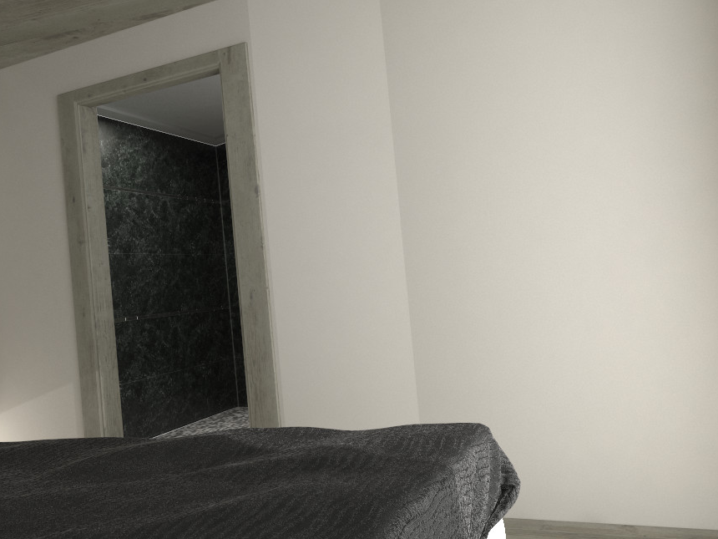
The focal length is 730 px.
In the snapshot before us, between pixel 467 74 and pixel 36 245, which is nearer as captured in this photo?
pixel 467 74

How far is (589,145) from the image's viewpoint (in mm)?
3155

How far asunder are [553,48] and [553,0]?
0.22m

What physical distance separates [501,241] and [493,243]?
0.13ft

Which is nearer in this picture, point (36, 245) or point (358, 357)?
point (358, 357)

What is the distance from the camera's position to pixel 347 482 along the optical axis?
1.42 meters

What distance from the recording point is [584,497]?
3.22m

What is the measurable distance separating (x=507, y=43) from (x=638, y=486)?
2.09 metres

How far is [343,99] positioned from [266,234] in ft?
2.68

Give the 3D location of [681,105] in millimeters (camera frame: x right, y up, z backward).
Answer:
(1362, 693, -2940)

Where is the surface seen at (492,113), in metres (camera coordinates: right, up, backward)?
(0.63, 0.74, -3.39)

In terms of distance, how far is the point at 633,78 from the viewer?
3044 millimetres

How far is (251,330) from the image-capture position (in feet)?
13.1

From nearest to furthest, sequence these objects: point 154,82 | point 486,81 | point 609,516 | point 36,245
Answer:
1. point 609,516
2. point 486,81
3. point 154,82
4. point 36,245

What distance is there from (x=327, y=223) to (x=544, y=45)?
4.59 ft

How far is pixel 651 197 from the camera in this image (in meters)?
3.02

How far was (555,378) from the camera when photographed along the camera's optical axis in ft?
10.7

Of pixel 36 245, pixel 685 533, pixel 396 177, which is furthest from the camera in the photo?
pixel 36 245

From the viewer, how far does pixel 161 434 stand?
682 centimetres

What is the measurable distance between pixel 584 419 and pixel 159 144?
5244 mm

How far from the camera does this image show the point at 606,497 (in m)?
3.17

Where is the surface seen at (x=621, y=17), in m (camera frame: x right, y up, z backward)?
(1.15, 1.10, -3.06)

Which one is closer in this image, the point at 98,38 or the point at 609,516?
the point at 609,516
